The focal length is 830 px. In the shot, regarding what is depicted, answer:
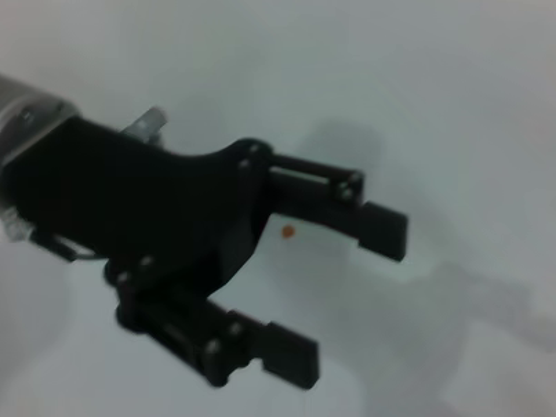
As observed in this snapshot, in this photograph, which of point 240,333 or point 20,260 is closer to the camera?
point 240,333

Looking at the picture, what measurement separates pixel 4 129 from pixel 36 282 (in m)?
0.230

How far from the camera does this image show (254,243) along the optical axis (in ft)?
0.923

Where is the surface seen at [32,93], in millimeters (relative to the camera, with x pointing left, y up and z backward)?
(90, 42, -309)

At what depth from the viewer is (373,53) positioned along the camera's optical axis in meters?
0.525

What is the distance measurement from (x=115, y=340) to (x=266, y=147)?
8.50 inches

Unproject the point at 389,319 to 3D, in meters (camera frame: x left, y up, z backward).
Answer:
(-0.055, -0.055, -0.412)

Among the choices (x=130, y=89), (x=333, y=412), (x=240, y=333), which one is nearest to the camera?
(x=240, y=333)

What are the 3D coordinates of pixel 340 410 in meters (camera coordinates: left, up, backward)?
(-0.029, -0.095, -0.393)

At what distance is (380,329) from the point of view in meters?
0.411

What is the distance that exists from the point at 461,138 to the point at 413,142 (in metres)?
0.027

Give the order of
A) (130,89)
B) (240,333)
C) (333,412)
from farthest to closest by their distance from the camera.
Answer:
(130,89), (333,412), (240,333)

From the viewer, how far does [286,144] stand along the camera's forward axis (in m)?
0.505

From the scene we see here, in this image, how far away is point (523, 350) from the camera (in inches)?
14.93

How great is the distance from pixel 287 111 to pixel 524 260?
7.23 inches

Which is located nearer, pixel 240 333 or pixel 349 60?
pixel 240 333

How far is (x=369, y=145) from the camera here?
481 mm

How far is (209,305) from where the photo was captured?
245 millimetres

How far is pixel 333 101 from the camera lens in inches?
20.17

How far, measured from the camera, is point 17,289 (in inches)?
20.17

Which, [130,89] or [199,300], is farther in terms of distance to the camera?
[130,89]

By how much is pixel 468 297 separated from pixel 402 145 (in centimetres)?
10.7

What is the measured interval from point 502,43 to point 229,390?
0.838ft
